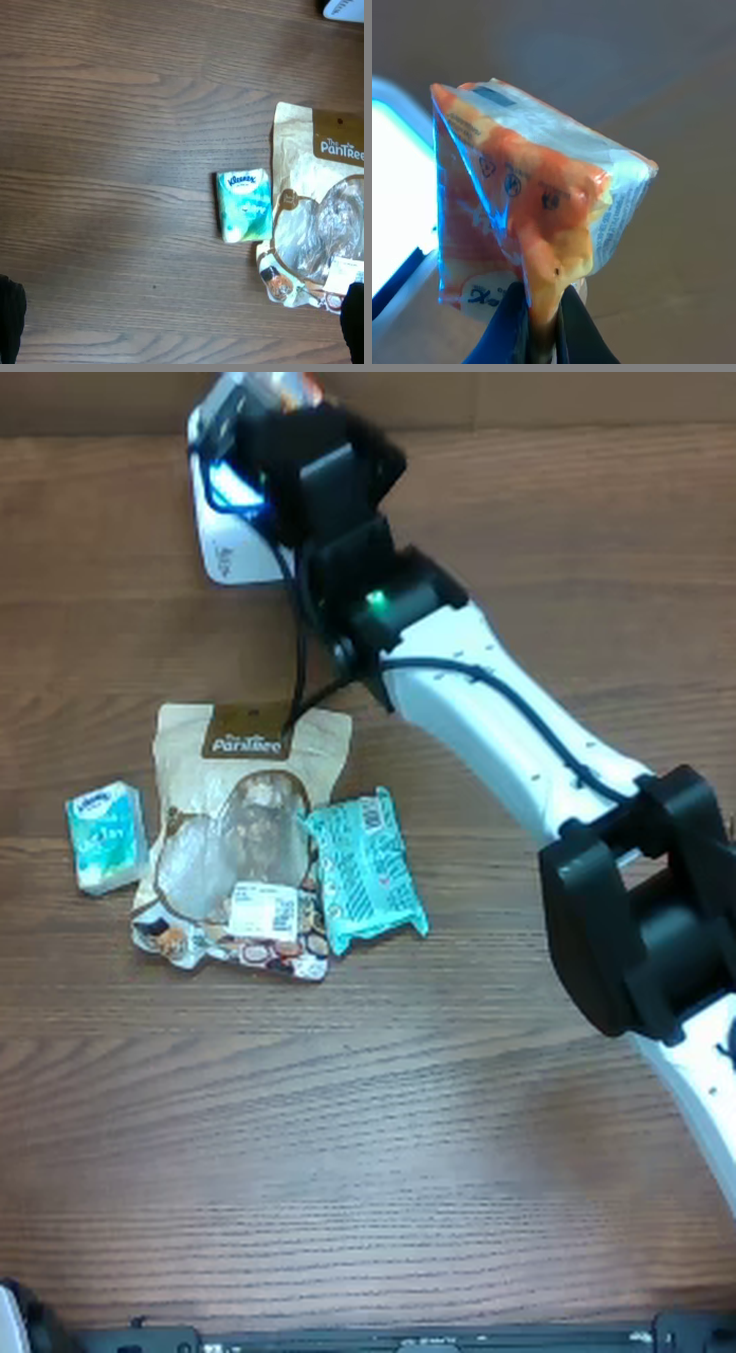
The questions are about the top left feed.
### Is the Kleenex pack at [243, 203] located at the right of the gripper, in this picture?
Yep

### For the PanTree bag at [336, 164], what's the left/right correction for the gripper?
173 millimetres to the right.

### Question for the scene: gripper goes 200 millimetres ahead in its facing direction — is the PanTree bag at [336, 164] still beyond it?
Yep

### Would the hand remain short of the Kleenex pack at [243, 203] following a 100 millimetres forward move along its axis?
Yep

